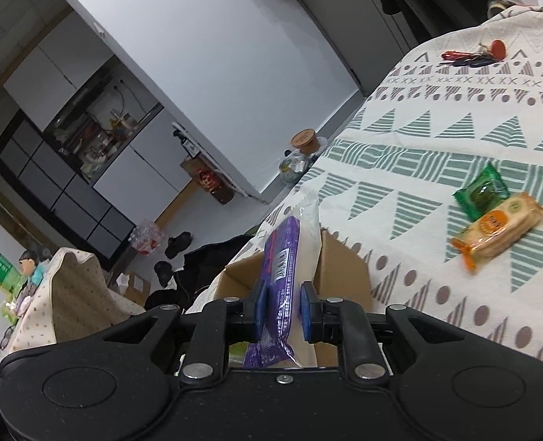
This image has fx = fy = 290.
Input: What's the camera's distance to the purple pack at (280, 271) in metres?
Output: around 0.135 meters
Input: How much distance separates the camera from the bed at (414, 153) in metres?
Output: around 0.390 meters
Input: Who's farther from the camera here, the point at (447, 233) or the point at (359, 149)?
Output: the point at (359, 149)
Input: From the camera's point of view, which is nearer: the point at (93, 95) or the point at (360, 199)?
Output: the point at (360, 199)
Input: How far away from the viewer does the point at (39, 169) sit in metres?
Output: around 2.277 meters
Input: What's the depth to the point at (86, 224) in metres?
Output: around 2.669 meters
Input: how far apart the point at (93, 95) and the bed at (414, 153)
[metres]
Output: around 2.900 meters
